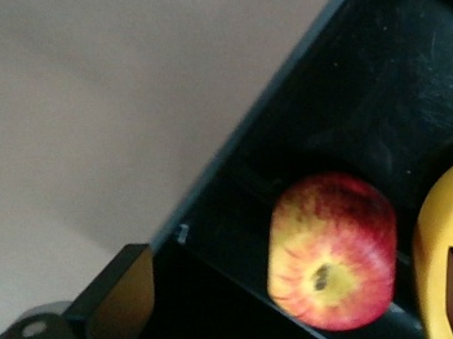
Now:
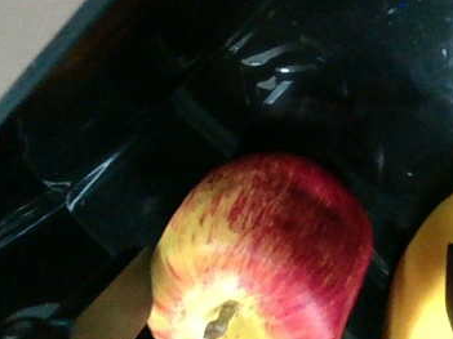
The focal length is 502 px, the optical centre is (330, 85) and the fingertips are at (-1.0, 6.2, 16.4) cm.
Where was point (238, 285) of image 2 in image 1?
[332, 250]
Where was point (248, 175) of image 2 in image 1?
[312, 189]
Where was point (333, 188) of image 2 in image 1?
[363, 185]
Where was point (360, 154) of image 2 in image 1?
[373, 162]
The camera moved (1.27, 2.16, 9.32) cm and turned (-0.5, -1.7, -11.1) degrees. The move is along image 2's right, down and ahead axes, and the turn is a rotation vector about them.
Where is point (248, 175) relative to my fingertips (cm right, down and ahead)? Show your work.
Match in image 1: (312, 189)
Lens distortion: small
Corrected for the turn = (312, 189) rotated by (0.5, 1.7, 11.1) degrees = (308, 180)
Parallax in x = 308 - 248 = 60 px
Pixels from centre = 308 - 330 = -22 px
Depth = (focal length · move right - pixels from centre · move ahead) / parallax = (502 · 1.27 - (-22) · 9.32) / 60 = (637.54 - (-205.04)) / 60 = 842.58 / 60 = 14.0 cm
Right of the camera = (x - centre x) · depth / focal length = (248 - 330) · 14.0 / 502 = -2.3 cm
Down from the camera = (y - centre y) · depth / focal length = (175 - 85) · 14.0 / 502 = 2.5 cm
From the fingertips = (right, down, depth) - fingertips = (-2.3, 2.5, 14.0) - (-1.0, 6.2, 16.4) = (-1.3, -3.7, -2.4) cm
Would the fingertips close on that exact spot? no
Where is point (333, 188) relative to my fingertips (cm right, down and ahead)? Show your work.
Match in image 1: (363, 185)
Lens distortion: small
Corrected for the turn = (363, 185) rotated by (0.5, 1.7, 11.1) degrees = (358, 187)
Parallax in x = 358 - 333 = 25 px
Pixels from centre = 358 - 330 = 28 px
Depth = (focal length · move right - pixels from centre · move ahead) / parallax = (502 · 1.27 - 28 · 9.32) / 25 = (637.54 - 260.96) / 25 = 376.58 / 25 = 15.1 cm
Right of the camera = (x - centre x) · depth / focal length = (333 - 330) · 15.1 / 502 = 0.1 cm
Down from the camera = (y - centre y) · depth / focal length = (188 - 85) · 15.1 / 502 = 3.1 cm
From the fingertips = (right, down, depth) - fingertips = (0.1, 3.1, 15.1) - (-1.0, 6.2, 16.4) = (1.1, -3.1, -1.3) cm
Would the fingertips close on that exact spot? no
